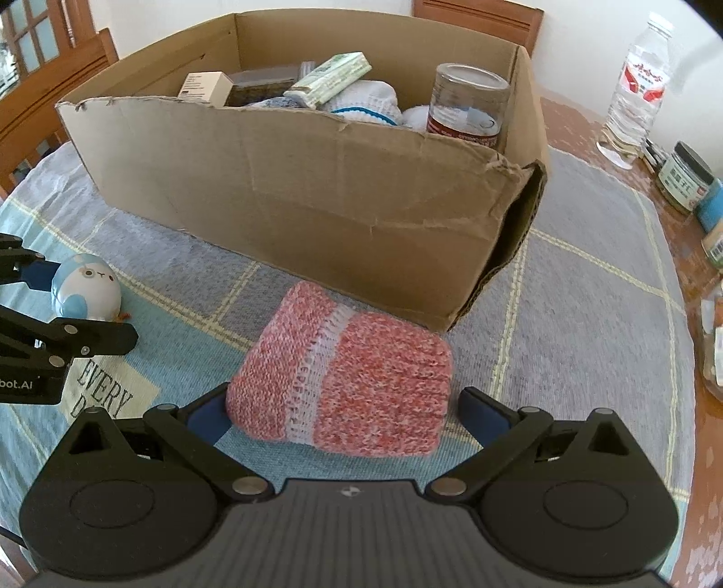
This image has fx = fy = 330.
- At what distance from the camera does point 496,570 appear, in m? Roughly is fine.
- Its depth is about 0.03 metres.
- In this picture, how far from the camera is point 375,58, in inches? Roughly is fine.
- About 9 inches from the camera.
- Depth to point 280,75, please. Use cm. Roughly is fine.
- Roughly 24 centimetres from the viewpoint.
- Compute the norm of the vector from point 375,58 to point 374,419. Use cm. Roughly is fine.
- approx 29 centimetres
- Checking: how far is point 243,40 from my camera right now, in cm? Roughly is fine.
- Close to 25 centimetres.
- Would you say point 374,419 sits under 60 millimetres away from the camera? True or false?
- False
